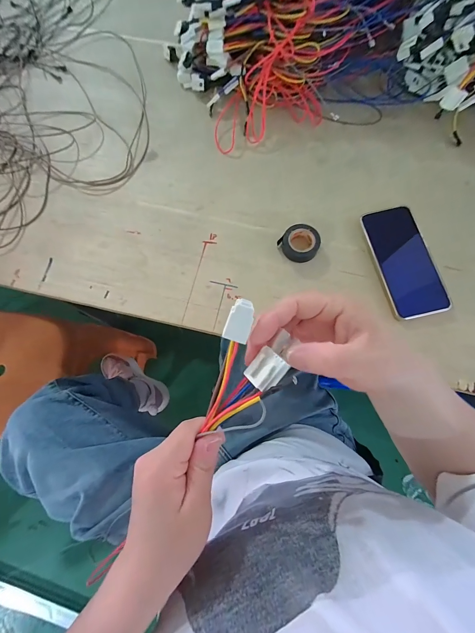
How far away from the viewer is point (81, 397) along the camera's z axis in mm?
448

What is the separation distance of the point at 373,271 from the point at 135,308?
0.336 metres

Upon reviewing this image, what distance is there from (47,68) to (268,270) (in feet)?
1.882

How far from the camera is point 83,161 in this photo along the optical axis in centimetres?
45.3

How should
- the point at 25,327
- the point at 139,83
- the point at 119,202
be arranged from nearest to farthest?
the point at 119,202 → the point at 139,83 → the point at 25,327

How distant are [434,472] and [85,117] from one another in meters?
0.710

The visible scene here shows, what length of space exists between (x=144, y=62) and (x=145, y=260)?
0.399 m

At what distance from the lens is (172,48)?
0.492 m

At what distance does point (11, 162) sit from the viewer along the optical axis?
449mm

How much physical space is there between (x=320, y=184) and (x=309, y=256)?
13.0 centimetres

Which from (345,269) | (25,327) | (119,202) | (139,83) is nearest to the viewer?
(345,269)

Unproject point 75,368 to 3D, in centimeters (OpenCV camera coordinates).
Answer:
(-39.1, 12.6, 65.9)

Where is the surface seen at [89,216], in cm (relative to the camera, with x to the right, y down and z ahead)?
(-22.8, -15.4, 42.0)

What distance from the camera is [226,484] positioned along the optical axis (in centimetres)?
32.6

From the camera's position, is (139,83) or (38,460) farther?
(139,83)

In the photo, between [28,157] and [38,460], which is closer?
[38,460]

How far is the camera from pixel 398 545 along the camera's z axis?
0.612 feet

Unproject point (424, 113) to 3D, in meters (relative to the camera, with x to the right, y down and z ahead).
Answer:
(0.314, -0.341, 0.458)

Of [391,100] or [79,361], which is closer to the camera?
[391,100]

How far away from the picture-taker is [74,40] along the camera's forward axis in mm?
530

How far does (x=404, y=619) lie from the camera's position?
0.154 meters

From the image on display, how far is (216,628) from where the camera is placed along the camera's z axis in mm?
182

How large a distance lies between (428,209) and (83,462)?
61.8 cm
